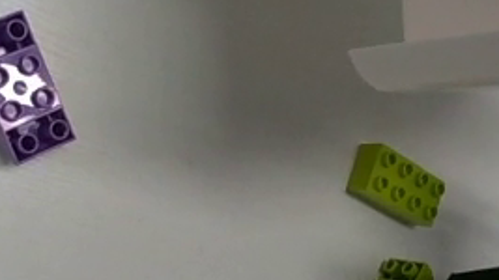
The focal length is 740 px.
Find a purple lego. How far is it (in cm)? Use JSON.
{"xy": [4, 64], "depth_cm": 32.8}
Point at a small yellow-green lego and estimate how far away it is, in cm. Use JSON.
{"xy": [389, 182], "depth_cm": 45.4}
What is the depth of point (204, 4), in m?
0.402
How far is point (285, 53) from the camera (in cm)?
43.2
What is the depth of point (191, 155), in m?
0.403
